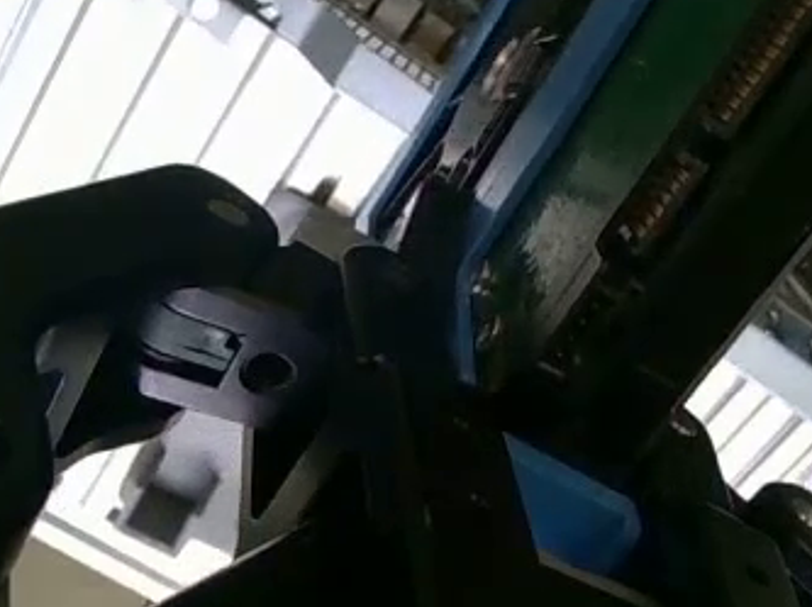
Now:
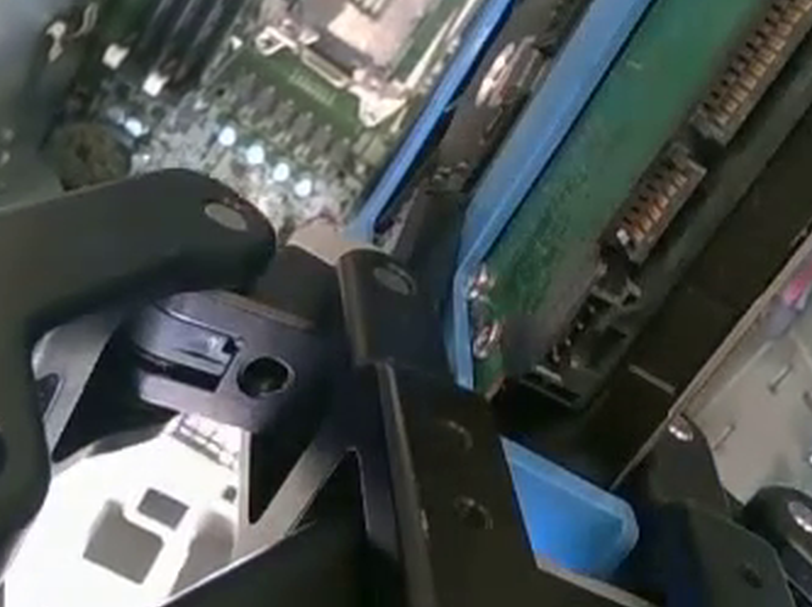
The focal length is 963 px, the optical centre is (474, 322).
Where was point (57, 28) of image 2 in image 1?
out of view
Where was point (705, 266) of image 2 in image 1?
moved
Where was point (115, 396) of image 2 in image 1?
on the gripper
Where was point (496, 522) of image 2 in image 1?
on the gripper
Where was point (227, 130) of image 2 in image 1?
out of view
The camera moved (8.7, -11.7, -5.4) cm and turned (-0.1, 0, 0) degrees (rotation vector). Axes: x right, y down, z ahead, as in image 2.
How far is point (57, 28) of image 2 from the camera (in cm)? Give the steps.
Match in image 1: out of view, so can't triangulate
Estimated depth ≈ 38.7 cm
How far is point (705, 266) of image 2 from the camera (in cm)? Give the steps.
Match in image 1: it moved, so can't triangulate
Estimated depth ≈ 11.0 cm
